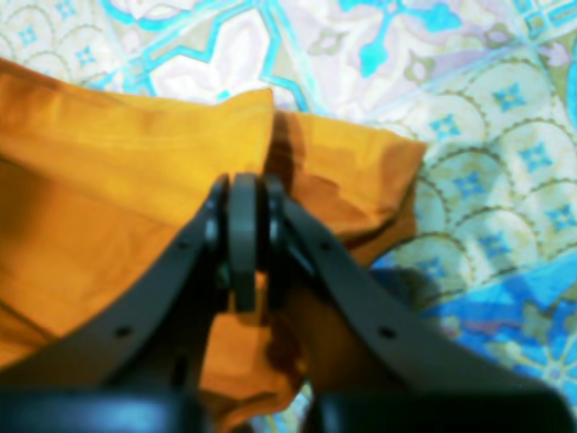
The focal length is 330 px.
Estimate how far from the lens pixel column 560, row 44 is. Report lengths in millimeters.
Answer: 164 millimeters
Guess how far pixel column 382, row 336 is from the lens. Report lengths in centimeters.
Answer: 6.3 centimeters
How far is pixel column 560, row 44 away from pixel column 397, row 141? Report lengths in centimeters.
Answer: 8.8 centimeters
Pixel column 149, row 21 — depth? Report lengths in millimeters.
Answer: 174 millimeters
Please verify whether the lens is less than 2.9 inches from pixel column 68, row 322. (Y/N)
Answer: N
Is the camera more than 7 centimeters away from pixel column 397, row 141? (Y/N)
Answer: Y
